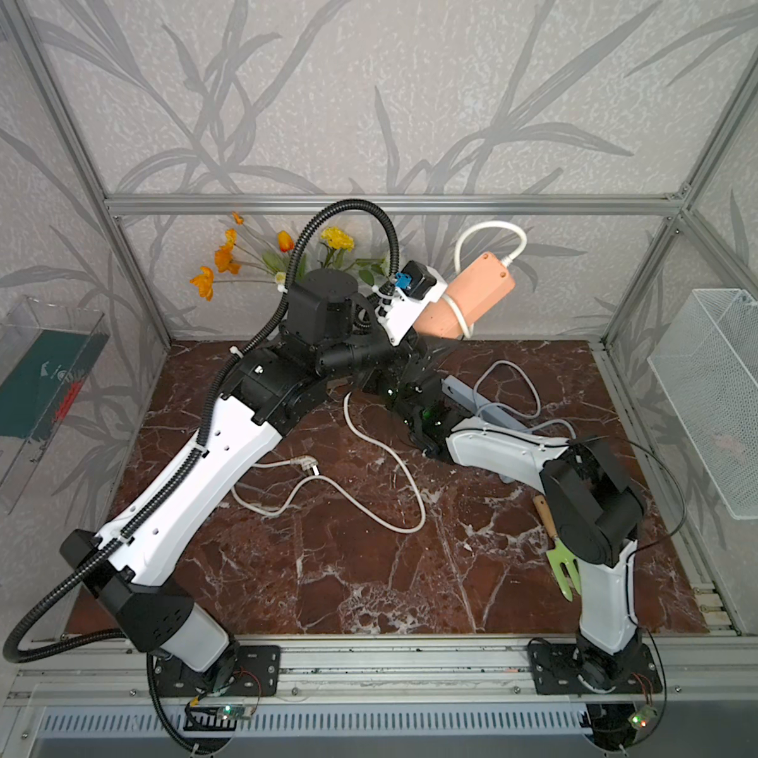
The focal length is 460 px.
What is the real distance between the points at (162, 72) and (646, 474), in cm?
121.9
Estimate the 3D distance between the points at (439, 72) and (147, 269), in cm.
75.4
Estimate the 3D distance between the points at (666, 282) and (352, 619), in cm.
98.2
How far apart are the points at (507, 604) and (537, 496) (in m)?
0.218
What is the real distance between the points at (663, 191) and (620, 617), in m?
0.831
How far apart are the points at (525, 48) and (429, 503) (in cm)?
83.0
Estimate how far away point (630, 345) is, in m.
1.194
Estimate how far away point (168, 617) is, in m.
0.450
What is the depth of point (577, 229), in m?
1.036
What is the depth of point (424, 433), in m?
0.718
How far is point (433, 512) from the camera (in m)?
0.931
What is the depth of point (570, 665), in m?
0.749
